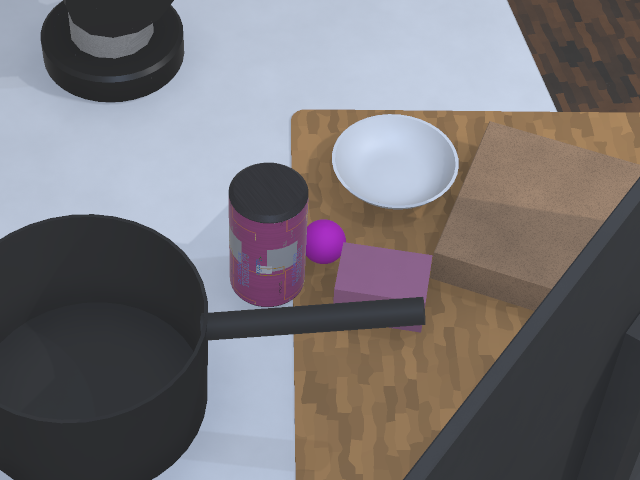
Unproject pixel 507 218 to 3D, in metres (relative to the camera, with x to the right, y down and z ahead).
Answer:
(0.167, -0.019, 1.322)

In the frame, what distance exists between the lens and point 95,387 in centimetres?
123.5

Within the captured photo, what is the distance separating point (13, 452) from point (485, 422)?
1.742 feet

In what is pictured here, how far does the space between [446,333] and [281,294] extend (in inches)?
5.77

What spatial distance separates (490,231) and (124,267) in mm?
322

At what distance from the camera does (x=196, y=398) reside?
46.13 inches

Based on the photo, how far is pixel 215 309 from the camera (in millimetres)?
1296

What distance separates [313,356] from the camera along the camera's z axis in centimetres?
126.6

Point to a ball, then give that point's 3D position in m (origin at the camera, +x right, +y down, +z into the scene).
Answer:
[324,241], at (0.004, 0.001, 1.301)

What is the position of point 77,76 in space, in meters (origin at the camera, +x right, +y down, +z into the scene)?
(-0.233, -0.157, 1.427)

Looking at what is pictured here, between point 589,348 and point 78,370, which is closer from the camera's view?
point 589,348

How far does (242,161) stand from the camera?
140.8 centimetres

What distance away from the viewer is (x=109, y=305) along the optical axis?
1.290 metres

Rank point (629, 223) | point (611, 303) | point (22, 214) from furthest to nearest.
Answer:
1. point (22, 214)
2. point (611, 303)
3. point (629, 223)

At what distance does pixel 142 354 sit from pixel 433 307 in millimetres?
256

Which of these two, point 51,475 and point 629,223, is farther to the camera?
point 51,475

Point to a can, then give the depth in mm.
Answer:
(267,233), 1215 mm

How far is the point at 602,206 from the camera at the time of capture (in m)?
1.335

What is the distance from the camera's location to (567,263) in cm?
129.2
